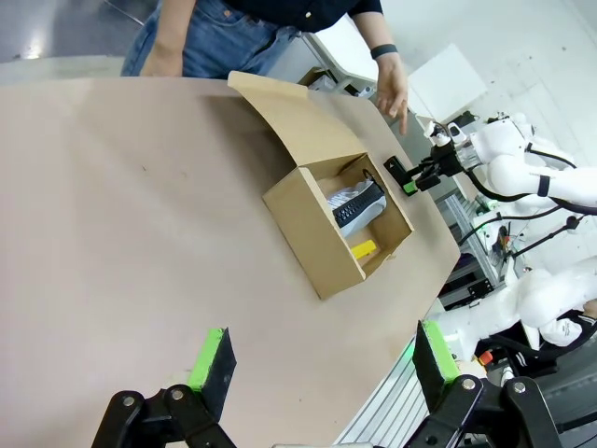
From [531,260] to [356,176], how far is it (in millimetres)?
3250

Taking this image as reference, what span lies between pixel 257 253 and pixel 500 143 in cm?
64.3

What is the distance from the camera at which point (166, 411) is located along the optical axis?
8.9 centimetres

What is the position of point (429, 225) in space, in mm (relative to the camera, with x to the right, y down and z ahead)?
(371, -10, 912)

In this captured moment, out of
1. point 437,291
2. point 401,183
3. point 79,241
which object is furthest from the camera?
point 401,183

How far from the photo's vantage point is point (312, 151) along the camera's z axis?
0.496 m

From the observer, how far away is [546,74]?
2.290 m

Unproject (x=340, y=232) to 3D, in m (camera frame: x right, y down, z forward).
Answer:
(0.057, 0.005, 0.453)

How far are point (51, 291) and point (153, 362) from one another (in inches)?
4.84

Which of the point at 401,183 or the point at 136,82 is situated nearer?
the point at 136,82

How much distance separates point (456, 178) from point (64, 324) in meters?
2.000

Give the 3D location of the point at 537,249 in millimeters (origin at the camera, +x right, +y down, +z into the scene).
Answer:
(2448, 213, 2862)

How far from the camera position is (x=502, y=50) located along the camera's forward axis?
2473 mm

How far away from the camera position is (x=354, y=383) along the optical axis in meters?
0.465

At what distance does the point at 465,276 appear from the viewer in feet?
6.863

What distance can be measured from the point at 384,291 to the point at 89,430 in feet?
1.740

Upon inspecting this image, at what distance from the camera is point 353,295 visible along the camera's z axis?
55.0 cm

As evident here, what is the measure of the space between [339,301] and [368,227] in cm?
21.1

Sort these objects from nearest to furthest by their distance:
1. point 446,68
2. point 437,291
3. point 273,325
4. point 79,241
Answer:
1. point 79,241
2. point 273,325
3. point 437,291
4. point 446,68

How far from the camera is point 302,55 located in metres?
2.240

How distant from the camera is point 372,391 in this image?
18.95 inches

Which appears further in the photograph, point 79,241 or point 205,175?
point 205,175

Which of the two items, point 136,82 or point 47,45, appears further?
point 47,45
